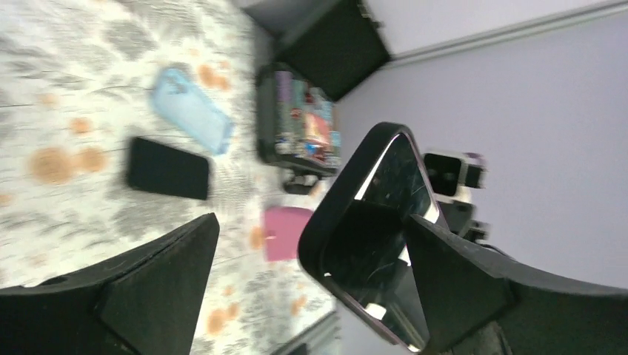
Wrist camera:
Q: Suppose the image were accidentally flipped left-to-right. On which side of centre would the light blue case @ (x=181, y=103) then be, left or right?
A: right
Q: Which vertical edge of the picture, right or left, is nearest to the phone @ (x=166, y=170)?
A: left
